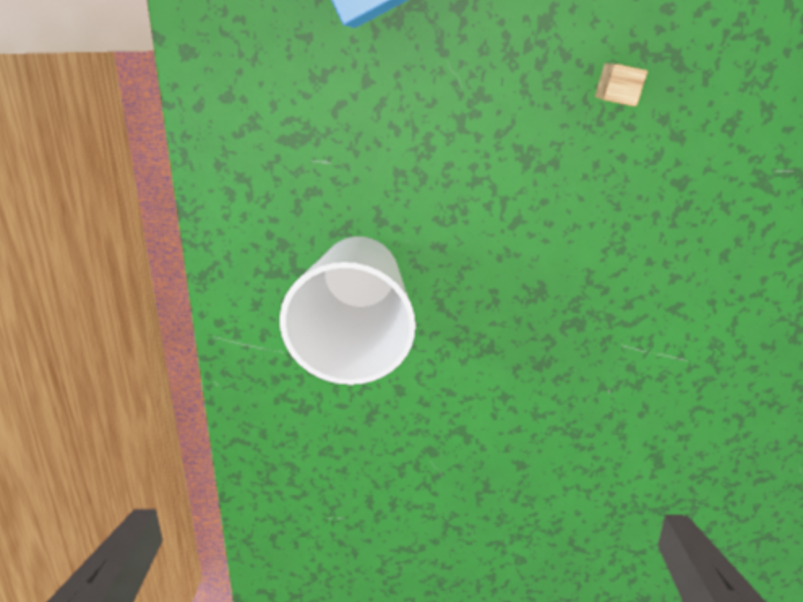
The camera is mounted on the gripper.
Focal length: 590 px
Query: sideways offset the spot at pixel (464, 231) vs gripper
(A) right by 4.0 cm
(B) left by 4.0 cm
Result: A
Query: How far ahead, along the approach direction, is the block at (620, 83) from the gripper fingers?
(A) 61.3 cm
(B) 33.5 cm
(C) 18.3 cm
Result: B
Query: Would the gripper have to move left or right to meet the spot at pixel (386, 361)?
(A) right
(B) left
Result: B
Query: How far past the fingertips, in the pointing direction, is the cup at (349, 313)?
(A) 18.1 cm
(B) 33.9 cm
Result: B
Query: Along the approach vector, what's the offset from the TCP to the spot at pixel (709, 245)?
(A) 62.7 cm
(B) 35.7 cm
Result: B
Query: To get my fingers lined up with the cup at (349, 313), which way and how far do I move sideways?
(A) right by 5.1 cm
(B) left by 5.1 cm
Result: B
